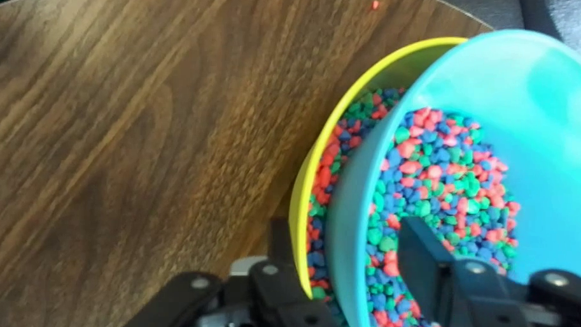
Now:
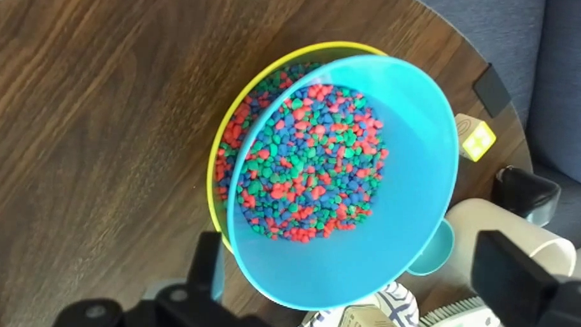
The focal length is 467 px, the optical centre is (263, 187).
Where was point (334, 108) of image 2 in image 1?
[450, 140]
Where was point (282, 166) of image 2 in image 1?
[392, 228]
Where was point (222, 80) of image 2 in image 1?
[284, 126]
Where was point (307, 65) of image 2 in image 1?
[418, 70]
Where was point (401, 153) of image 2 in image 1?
[542, 202]
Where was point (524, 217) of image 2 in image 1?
out of view
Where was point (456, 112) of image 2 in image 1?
hidden
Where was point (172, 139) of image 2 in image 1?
[223, 210]
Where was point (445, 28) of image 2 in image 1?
hidden
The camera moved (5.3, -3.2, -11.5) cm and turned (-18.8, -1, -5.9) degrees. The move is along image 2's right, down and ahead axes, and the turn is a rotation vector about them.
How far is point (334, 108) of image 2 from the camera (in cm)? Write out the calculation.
In image 1: (450, 140)
Lens distortion: small
Corrected for the turn = (450, 140) rotated by (18.8, 1, 5.9) degrees = (489, -4)
Shift in x = 489 − 334 = 155 px
Pixels from centre = 489 − 263 = 226 px
Depth = (focal length × move right − pixels from centre × move ahead) ÷ shift = (467 × 5.3 − 226 × (-11.5)) ÷ 155 = (2475.1 − (-2599)) ÷ 155 = 5074.1 ÷ 155 = 32.7 cm
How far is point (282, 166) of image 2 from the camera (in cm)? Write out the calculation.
In image 1: (392, 228)
Lens distortion: small
Corrected for the turn = (392, 228) rotated by (18.8, 1, 5.9) degrees = (407, 87)
Shift in x = 407 − 282 = 125 px
Pixels from centre = 407 − 263 = 144 px
Depth = (focal length × move right − pixels from centre × move ahead) ÷ shift = (467 × 5.3 − 144 × (-11.5)) ÷ 125 = (2475.1 − (-1656)) ÷ 125 = 4131.1 ÷ 125 = 33.0 cm
